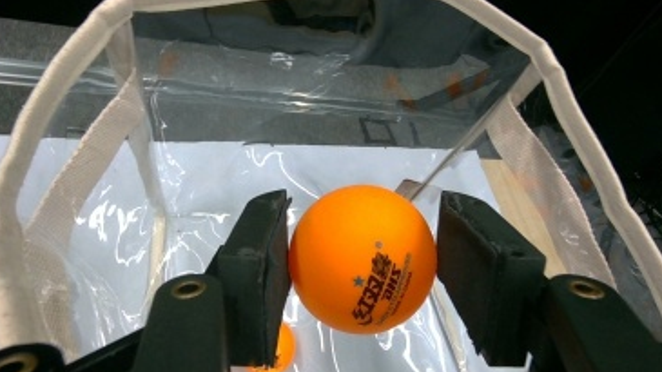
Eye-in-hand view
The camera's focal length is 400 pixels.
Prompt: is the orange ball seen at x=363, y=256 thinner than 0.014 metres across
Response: no

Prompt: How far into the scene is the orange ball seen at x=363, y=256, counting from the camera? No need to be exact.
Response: 0.08 metres

